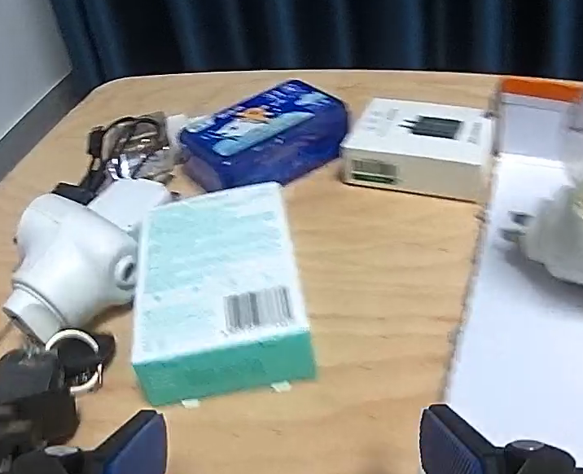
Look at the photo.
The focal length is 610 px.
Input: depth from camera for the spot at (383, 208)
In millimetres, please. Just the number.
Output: 292
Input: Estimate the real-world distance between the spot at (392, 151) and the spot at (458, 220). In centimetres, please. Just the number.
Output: 4.6
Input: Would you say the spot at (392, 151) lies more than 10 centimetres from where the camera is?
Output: Yes
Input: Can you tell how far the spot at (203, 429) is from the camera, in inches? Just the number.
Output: 8.2
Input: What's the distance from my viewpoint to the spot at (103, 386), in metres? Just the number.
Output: 0.230
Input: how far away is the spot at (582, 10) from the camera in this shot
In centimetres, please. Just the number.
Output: 82.4
